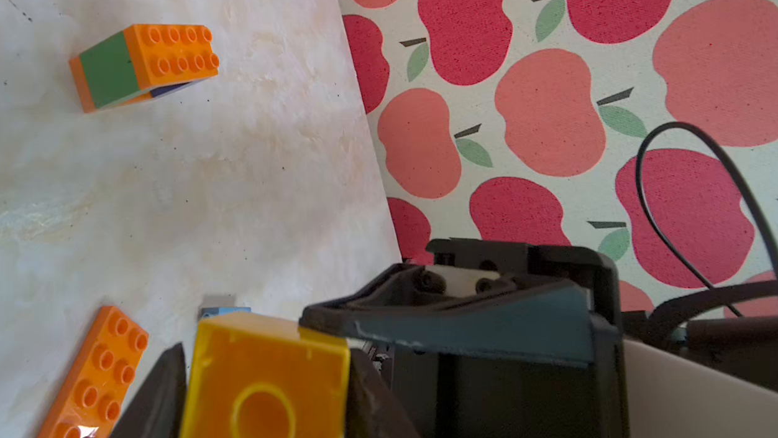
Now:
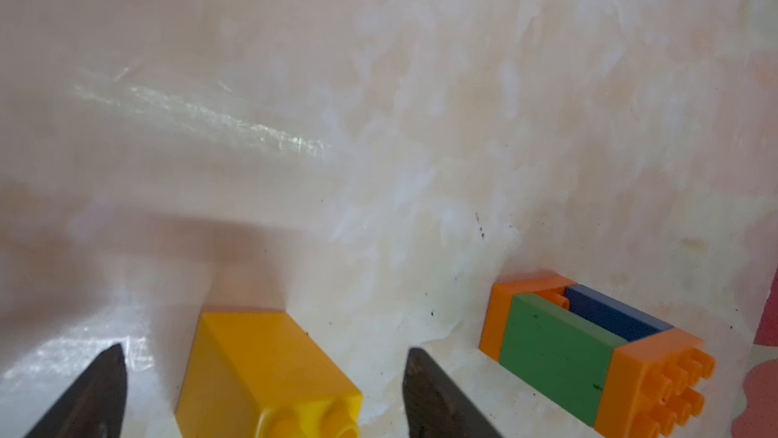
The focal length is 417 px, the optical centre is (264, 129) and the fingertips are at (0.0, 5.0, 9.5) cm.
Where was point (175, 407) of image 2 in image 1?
out of view
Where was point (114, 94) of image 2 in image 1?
out of view
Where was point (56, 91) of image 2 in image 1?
out of view
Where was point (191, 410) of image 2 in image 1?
out of view
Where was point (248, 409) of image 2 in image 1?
out of view
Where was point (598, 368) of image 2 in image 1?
[123, 49]
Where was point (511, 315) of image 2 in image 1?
[85, 70]
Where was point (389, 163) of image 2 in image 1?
out of view
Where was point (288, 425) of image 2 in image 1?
out of view
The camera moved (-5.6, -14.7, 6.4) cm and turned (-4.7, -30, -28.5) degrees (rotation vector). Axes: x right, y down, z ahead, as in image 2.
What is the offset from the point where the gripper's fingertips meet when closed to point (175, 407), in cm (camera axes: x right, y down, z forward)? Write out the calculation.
Same point in image 1: out of view, so can't triangulate
Depth: about 12.6 cm
Right of the camera: about -2.7 cm
Down from the camera: about 7.9 cm
Offset = (right, down, depth) - fingertips = (-2.7, 7.9, 12.6) - (0.0, 5.0, 9.5) = (-2.7, 2.9, 3.1) cm
Would the fingertips close on that exact spot? no
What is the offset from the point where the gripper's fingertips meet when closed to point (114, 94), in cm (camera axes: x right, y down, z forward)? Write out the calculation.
Same point in image 1: out of view, so can't triangulate
Depth: about 10.3 cm
Right of the camera = (x - centre x) * depth / focal length = (114 - 264) * 10.3 / 417 = -3.7 cm
Down from the camera = (y - centre y) * depth / focal length = (94 - 129) * 10.3 / 417 = -0.9 cm
Offset = (right, down, depth) - fingertips = (-3.7, -0.9, 10.3) - (0.0, 5.0, 9.5) = (-3.7, -5.9, 0.8) cm
Would the fingertips close on that exact spot? no
